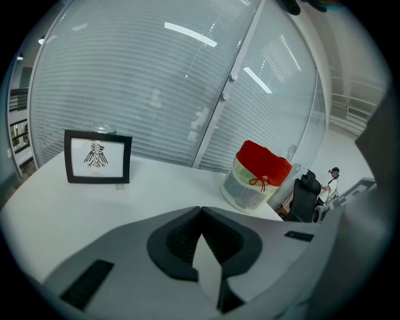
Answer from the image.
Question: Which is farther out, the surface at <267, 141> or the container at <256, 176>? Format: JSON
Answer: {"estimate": "surface at <267, 141>"}

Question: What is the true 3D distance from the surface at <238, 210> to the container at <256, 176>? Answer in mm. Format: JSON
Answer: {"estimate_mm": 122}

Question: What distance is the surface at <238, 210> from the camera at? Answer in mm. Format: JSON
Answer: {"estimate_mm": 261}

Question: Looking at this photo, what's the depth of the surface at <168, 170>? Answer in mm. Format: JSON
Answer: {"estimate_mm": 319}

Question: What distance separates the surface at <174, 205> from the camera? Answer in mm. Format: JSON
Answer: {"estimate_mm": 202}

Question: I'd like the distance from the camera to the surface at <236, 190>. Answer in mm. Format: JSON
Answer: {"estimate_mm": 265}

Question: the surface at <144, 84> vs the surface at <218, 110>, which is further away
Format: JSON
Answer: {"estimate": "surface at <218, 110>"}

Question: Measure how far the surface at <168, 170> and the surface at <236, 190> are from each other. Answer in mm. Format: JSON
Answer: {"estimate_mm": 234}

